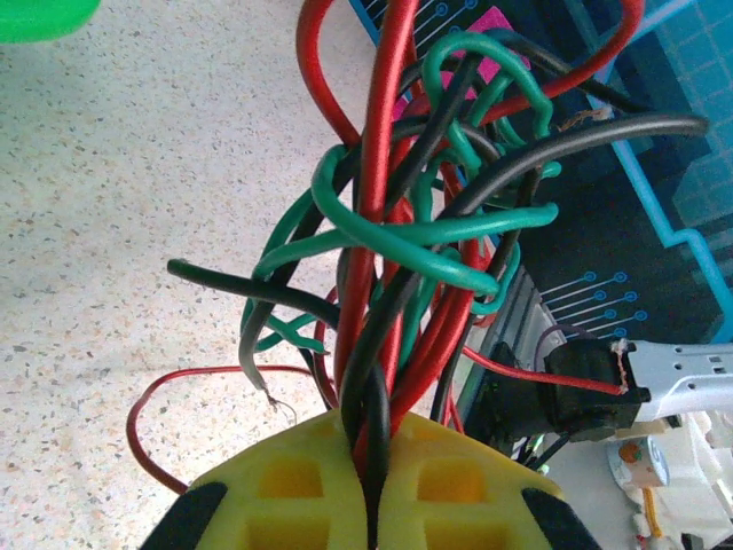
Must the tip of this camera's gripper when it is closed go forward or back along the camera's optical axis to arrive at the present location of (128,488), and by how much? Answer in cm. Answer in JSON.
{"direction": "forward", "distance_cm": 12.5}

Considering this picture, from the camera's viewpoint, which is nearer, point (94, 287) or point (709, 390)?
point (94, 287)

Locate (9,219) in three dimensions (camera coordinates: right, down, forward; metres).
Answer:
(-0.180, -0.028, 0.223)

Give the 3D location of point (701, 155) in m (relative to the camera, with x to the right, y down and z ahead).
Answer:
(0.439, -0.156, 0.578)

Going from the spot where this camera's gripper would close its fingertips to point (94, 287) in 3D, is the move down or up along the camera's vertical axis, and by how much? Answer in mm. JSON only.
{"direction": "up", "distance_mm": 27}

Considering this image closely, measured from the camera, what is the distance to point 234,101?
37.8cm

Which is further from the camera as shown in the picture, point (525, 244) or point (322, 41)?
point (525, 244)

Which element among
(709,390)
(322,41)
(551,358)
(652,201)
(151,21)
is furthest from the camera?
(652,201)

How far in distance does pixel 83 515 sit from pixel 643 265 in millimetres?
728

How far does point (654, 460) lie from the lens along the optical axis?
679 mm

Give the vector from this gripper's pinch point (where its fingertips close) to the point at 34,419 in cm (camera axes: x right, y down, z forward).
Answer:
(-15.2, 3.2, 10.8)

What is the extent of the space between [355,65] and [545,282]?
0.456 m

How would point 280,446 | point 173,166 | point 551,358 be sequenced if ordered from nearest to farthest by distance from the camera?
point 280,446, point 173,166, point 551,358

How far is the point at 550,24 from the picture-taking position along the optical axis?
59.0 centimetres

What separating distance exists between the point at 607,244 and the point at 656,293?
0.350 ft

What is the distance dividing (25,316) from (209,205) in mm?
136

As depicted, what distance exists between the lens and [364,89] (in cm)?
56.4

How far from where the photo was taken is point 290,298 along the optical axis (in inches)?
3.21

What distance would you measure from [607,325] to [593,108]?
1.137 ft

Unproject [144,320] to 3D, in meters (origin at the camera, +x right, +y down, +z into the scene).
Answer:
(-0.127, 0.026, 0.254)

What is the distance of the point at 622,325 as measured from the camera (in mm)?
718

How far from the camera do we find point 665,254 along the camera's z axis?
0.647 m

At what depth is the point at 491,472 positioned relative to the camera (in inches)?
2.65

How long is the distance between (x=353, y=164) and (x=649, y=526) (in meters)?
0.890

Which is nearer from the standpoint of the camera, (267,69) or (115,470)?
(115,470)

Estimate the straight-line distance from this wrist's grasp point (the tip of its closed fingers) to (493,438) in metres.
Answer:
0.419

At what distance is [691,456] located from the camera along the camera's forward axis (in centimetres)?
70.0
